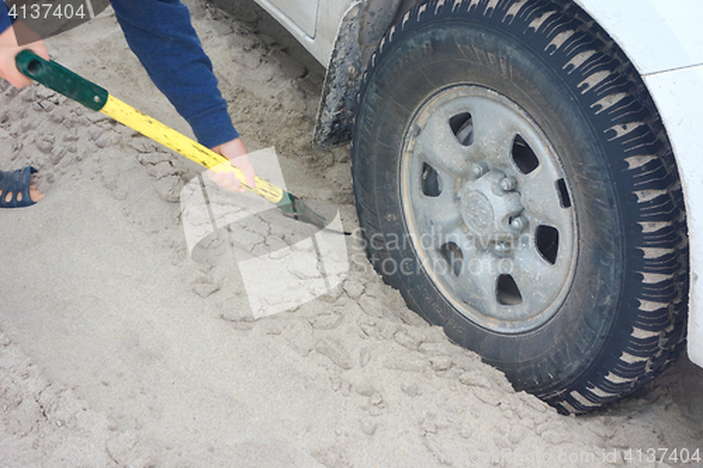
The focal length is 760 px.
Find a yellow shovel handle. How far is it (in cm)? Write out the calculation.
Position in the image: (184, 146)
Edge pixels: (106, 103), (287, 200)
Span in pixels = sqrt((287 - 106)^2 + (200 - 103)^2) = 205 px
True span ≈ 36.4 cm
Depth = focal length * true span / span in pixels = 760 * 36.4 / 205 = 134.9 cm
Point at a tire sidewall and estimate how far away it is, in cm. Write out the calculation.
Position in the image: (578, 163)
Edge pixels: (426, 23), (578, 374)
Span in pixels = sqrt((578 - 426)^2 + (374 - 23)^2) = 382 px
True span ≈ 60.5 cm
Depth = focal length * true span / span in pixels = 760 * 60.5 / 382 = 120.4 cm
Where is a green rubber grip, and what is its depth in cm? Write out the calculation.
Position in the image: (61, 80)
Edge pixels: (16, 56), (104, 103)
Span in pixels = sqrt((104 - 16)^2 + (103 - 56)^2) = 100 px
True span ≈ 16.0 cm
Depth = focal length * true span / span in pixels = 760 * 16.0 / 100 = 121.6 cm
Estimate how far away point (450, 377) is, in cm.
130.6
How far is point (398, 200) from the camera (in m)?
1.451
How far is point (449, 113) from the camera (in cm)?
131.8
